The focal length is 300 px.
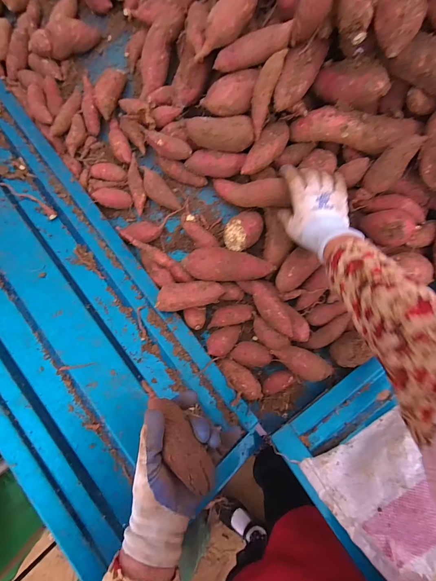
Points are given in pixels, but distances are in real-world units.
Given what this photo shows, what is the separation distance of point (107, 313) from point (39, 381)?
140 mm

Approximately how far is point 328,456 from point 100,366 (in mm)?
369

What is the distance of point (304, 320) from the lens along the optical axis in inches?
20.41

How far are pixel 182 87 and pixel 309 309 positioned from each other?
449 millimetres

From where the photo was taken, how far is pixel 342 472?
43.4cm

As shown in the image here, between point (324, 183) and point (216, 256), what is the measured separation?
0.202 metres

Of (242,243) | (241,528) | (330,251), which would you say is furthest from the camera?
(241,528)

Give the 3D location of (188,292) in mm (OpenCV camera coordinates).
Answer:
(-49, 4, 487)

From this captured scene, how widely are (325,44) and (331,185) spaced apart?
219mm

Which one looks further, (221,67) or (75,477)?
(221,67)

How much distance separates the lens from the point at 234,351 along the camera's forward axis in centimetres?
51.9

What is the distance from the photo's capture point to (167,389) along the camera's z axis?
19.57 inches

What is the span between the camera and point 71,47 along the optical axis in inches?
23.23

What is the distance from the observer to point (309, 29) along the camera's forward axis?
424 mm

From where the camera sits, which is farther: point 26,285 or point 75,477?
point 26,285

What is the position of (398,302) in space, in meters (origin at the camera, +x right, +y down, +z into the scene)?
(0.182, 0.012, 0.301)

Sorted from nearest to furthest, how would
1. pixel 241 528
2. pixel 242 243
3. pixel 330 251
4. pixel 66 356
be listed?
pixel 330 251
pixel 66 356
pixel 242 243
pixel 241 528

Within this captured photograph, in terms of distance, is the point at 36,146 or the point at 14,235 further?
the point at 36,146

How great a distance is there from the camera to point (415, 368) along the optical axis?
267 millimetres

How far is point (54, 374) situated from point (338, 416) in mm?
453

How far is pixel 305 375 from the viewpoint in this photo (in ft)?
1.592

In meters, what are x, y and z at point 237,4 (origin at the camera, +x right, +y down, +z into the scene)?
(0.028, -0.412, 0.432)

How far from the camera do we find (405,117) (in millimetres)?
503
